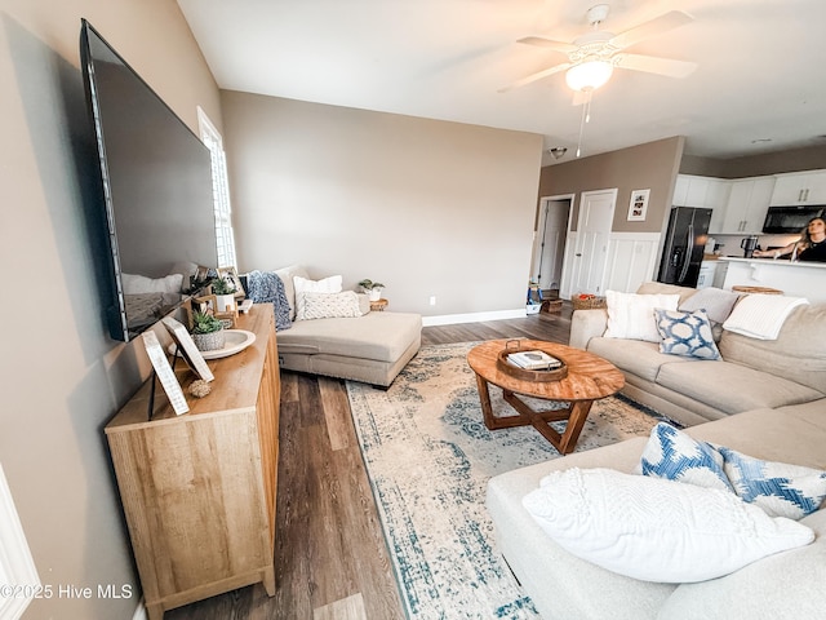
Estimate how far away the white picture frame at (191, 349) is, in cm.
114.9
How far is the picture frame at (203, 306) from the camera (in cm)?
187.4
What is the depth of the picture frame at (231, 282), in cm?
239.0
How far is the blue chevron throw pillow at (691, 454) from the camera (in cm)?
89.0
